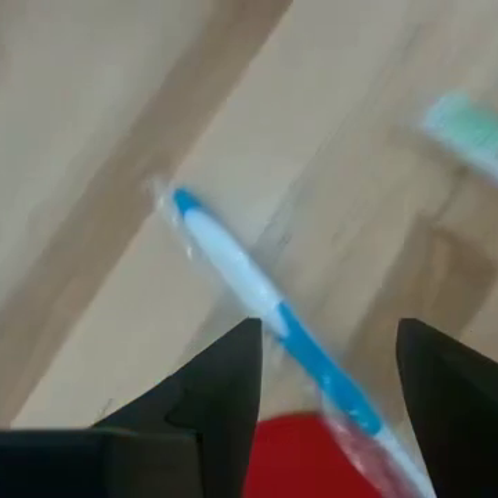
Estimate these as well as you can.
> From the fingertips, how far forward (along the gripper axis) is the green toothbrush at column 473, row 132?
Counting only the direction the gripper points, the green toothbrush at column 473, row 132 is ahead of the jaw tips by 8.9 cm.
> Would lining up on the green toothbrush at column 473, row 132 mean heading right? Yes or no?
Yes.
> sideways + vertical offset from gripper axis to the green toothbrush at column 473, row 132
The in-plane displacement from the gripper axis to the green toothbrush at column 473, row 132 amounts to 6.1 cm right and 4.0 cm up.
